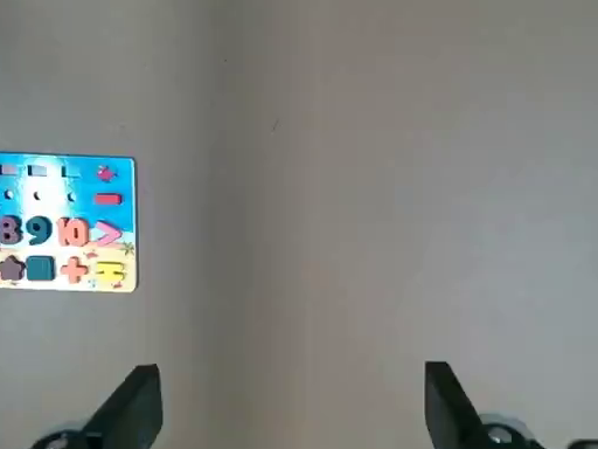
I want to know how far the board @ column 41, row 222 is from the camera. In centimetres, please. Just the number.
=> 60.7
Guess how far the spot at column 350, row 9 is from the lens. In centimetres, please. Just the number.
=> 54.6
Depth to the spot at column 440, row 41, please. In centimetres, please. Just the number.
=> 54.5
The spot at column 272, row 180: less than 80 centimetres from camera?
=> yes
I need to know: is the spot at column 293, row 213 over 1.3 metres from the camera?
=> no
